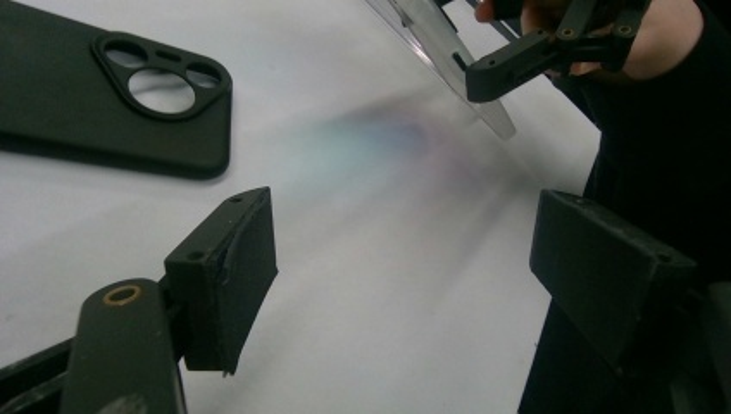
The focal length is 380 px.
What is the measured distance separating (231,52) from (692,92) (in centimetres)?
30.8

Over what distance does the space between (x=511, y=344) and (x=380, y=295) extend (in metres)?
0.094

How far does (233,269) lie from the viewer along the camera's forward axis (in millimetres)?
75

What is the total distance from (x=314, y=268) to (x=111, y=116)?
114mm

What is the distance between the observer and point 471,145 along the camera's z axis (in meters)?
0.325

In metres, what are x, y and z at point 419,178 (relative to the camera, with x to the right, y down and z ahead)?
(0.038, -0.020, 0.266)

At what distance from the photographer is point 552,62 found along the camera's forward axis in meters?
0.180

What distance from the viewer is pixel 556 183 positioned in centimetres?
37.2

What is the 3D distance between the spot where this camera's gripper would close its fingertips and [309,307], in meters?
0.086

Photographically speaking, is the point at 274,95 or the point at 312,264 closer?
the point at 312,264

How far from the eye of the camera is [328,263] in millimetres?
192

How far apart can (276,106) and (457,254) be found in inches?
5.89

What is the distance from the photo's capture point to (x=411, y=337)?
0.194 metres

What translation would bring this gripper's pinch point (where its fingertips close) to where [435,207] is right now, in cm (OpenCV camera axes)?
(3.8, -0.2, 14.6)

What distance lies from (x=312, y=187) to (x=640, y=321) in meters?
0.169

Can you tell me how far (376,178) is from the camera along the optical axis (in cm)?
24.3

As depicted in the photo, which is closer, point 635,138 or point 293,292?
point 293,292

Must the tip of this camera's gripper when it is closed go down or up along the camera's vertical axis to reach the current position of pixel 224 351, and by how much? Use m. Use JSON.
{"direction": "down", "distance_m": 0.025}

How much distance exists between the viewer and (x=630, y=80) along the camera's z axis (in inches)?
10.47

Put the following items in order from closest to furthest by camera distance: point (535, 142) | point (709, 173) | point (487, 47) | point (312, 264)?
1. point (312, 264)
2. point (709, 173)
3. point (535, 142)
4. point (487, 47)

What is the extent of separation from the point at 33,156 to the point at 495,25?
1.741 ft

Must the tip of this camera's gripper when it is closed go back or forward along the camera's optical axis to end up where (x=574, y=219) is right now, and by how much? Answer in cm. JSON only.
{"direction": "back", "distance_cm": 2.7}

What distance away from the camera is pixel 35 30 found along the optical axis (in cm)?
16.5

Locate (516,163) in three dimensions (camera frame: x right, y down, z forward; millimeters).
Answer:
(142, -42, 351)

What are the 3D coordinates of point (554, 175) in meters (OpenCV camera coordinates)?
(0.192, -0.033, 0.379)

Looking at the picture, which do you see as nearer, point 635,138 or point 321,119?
point 321,119

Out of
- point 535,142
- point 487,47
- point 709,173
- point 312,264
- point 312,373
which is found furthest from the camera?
point 487,47
